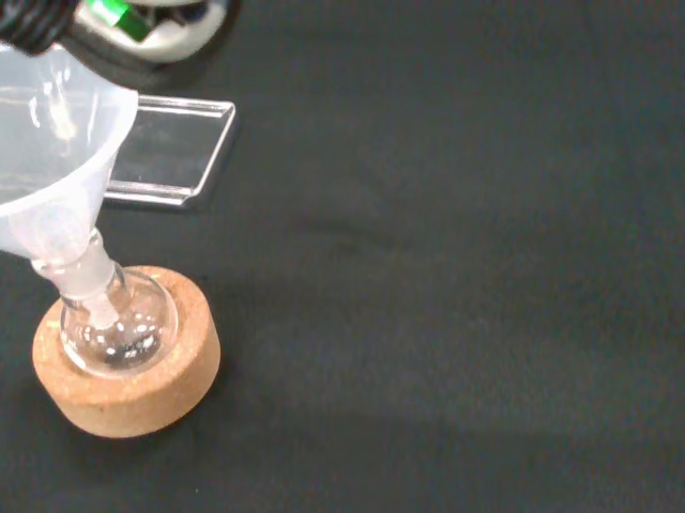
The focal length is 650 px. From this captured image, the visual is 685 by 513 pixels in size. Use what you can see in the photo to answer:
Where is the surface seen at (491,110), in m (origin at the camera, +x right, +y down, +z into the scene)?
(0.102, -0.103, 0.459)

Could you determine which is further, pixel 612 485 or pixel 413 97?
pixel 413 97

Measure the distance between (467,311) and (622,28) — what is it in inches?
12.74

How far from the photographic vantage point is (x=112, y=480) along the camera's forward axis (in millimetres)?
285

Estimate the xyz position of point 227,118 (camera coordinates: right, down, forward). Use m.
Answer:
(-0.082, -0.098, 0.458)

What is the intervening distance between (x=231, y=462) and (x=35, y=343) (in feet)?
0.342

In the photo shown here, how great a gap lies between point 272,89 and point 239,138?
0.202 ft

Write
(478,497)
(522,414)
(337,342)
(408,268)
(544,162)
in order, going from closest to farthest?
(478,497), (522,414), (337,342), (408,268), (544,162)

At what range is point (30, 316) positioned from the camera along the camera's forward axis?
346 millimetres

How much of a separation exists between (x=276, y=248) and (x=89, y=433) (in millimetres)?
137

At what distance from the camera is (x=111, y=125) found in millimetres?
215

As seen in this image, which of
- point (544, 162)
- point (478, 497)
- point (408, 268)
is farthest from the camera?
point (544, 162)

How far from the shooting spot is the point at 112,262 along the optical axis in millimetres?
272

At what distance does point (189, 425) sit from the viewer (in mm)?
301

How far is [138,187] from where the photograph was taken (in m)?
0.412

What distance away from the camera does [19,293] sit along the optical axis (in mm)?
357

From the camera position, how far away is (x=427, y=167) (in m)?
0.420

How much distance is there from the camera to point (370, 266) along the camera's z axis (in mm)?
363

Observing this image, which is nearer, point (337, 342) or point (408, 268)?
point (337, 342)

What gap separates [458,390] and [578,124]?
22.9 centimetres

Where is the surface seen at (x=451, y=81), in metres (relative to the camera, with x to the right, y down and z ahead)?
(0.078, -0.130, 0.484)

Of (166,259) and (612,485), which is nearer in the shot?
(612,485)

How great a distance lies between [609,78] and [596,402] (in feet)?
0.905
